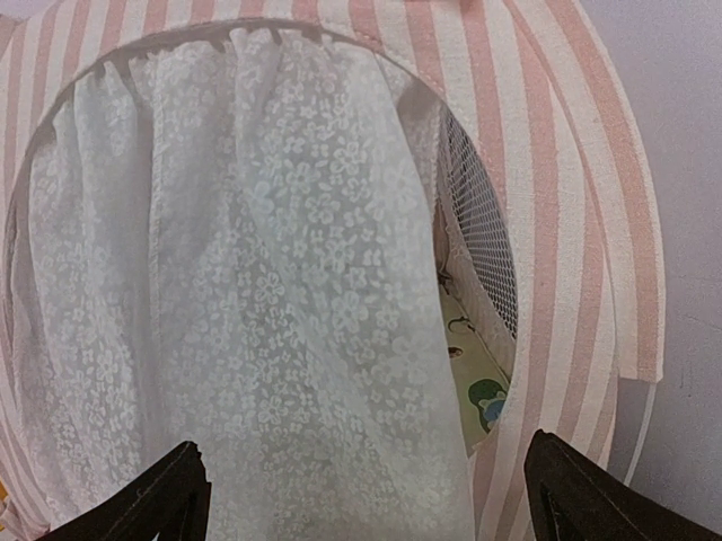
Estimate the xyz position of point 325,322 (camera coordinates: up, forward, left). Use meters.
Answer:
(-0.016, 0.110, 0.011)

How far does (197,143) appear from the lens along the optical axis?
0.114 m

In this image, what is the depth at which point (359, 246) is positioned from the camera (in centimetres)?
10.5

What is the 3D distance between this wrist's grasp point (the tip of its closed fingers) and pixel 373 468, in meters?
0.031

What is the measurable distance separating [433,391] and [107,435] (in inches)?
4.33

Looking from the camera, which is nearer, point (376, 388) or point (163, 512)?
point (163, 512)

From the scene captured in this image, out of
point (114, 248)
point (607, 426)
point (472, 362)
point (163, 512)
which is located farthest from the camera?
point (472, 362)

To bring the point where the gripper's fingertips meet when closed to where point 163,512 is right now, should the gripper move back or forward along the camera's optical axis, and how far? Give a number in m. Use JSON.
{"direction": "back", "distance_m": 0.026}

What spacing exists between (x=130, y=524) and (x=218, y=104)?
0.390 feet

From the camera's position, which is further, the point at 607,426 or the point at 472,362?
the point at 472,362

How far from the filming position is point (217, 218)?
0.416ft

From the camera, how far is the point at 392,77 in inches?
4.37

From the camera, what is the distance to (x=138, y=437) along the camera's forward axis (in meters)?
0.104

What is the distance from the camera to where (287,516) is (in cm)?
13.2

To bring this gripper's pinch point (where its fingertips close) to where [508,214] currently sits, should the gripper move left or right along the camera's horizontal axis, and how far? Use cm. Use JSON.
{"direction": "right", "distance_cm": 4.6}

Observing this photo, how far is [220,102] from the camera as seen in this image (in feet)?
0.367

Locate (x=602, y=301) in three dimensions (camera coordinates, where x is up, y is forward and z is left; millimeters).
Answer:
(-12, 118, -85)

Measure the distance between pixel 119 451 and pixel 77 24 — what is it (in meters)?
0.156

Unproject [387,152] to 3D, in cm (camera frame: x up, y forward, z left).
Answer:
(3.3, 10.6, -0.7)

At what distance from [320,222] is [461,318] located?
0.305 m

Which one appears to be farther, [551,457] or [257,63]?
[257,63]

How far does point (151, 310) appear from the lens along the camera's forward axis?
118 mm

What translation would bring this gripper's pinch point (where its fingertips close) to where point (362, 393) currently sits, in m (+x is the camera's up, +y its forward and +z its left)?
(0.016, 0.015, 0.001)

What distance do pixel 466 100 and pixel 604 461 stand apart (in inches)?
6.43

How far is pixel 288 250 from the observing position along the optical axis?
0.111 m

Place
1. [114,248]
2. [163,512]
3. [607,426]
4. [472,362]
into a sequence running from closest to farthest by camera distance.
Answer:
[163,512] → [114,248] → [607,426] → [472,362]

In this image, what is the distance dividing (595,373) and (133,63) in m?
0.204
